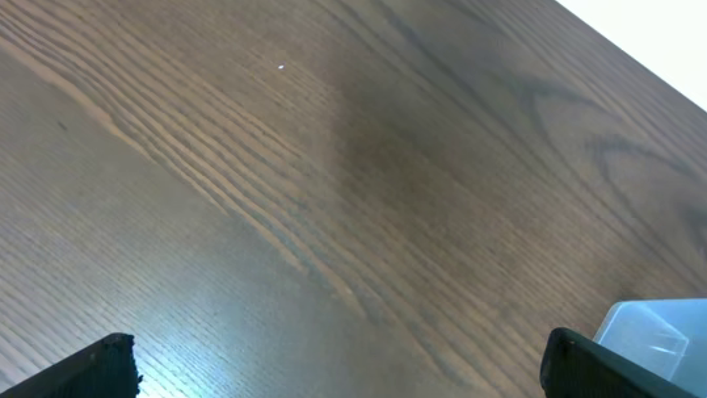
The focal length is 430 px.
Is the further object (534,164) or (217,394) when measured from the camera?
(534,164)

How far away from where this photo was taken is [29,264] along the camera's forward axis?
307 mm

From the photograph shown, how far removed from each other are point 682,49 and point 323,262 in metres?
0.385

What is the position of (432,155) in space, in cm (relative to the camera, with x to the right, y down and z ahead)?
(7.0, -3.9, 38.7)

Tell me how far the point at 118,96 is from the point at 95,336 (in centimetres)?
19.1

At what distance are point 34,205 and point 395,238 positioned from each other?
0.948 feet

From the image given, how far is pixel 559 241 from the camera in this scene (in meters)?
0.398

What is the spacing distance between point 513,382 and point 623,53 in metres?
0.343

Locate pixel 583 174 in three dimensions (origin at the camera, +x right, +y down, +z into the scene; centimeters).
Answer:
(21.7, -2.4, 41.4)

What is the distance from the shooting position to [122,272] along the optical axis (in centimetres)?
32.0

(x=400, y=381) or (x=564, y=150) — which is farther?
(x=564, y=150)

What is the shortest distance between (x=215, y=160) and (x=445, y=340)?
0.244 metres

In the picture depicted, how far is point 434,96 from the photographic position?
1.301 feet

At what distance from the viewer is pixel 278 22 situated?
0.378 metres

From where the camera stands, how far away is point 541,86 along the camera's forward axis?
42.1cm

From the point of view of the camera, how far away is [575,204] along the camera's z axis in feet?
1.337

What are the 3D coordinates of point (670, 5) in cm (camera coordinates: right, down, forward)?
(27.4, -16.7, 38.2)

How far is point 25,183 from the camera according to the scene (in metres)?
0.315

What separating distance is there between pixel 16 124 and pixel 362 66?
0.949 feet

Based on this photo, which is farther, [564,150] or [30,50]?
[564,150]

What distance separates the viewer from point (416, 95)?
39.3 cm

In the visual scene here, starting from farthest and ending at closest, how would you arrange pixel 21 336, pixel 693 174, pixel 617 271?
pixel 693 174 → pixel 617 271 → pixel 21 336

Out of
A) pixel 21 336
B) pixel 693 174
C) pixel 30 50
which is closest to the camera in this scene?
pixel 21 336
